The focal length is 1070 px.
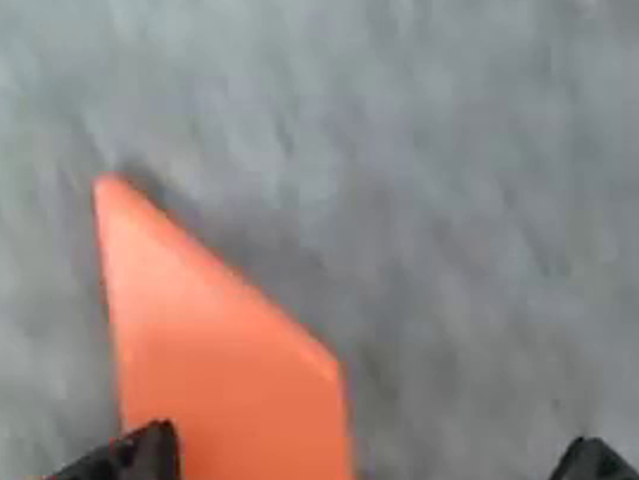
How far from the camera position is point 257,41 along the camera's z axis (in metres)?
0.131

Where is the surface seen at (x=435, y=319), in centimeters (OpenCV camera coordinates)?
(1.5, 1.0, 13.8)

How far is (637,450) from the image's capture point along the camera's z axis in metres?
0.145

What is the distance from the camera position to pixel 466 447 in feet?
0.457

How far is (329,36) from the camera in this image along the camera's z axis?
0.133 metres

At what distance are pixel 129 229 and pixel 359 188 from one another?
0.100 ft

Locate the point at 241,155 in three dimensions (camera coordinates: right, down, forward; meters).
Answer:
(-0.010, -0.010, 0.131)

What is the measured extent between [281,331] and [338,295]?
0.019 metres

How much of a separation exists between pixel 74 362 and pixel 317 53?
0.048m

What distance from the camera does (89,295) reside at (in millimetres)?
127

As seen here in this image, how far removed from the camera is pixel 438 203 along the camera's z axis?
13.7 cm

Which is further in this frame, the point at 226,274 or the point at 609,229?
the point at 609,229

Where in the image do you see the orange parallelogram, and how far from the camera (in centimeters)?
(236, 452), 12.0 centimeters

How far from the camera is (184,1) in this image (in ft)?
0.424

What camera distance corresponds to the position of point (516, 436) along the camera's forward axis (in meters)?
0.141

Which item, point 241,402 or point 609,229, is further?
point 609,229
